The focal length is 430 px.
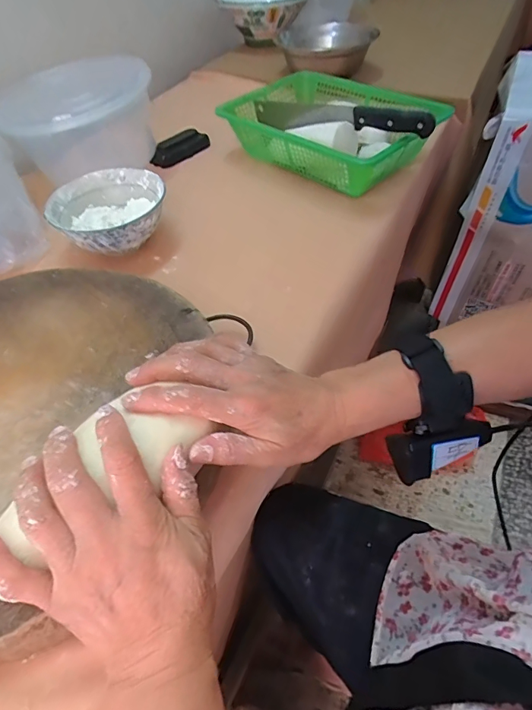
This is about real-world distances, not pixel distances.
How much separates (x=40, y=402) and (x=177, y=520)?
0.195 metres

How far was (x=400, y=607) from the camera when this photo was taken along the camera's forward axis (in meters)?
0.415

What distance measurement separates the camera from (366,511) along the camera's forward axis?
0.519 meters

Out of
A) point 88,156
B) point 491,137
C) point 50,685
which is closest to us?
point 50,685

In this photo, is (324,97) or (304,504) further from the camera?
(324,97)

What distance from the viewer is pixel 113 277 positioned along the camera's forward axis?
47.0 cm

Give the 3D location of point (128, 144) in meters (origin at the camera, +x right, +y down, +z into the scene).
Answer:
(-0.223, -0.340, 0.690)

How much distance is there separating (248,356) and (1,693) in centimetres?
26.2

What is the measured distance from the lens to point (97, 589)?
0.711 feet

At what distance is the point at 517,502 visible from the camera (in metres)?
1.019

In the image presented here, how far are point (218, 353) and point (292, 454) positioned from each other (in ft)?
0.288

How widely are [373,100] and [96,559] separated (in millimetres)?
774

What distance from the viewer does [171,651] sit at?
211 mm

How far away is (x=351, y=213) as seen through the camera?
631mm

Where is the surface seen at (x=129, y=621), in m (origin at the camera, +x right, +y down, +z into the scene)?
(-0.069, 0.135, 0.216)

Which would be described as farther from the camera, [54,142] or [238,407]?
[54,142]

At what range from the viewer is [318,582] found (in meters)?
0.477

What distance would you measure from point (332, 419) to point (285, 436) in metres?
0.039

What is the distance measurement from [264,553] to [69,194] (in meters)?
0.531

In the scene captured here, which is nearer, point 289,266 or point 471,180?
point 289,266

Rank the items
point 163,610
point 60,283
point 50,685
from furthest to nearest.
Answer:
point 60,283
point 50,685
point 163,610

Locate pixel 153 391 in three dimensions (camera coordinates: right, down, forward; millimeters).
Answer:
(-70, 23, 266)

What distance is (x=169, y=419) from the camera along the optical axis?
26.8cm
